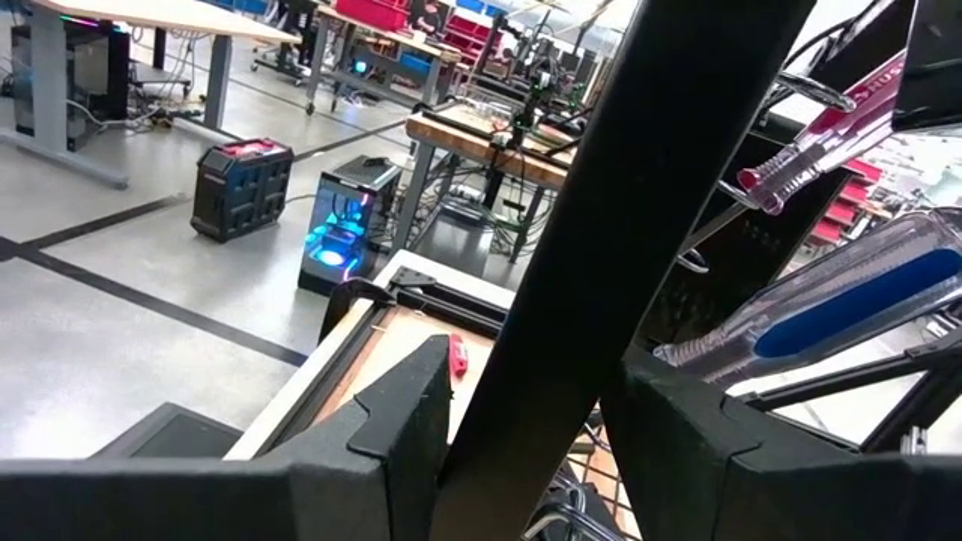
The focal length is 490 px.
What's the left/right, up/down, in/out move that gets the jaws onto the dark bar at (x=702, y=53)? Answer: Right 22 mm; up 62 mm; back 18 mm
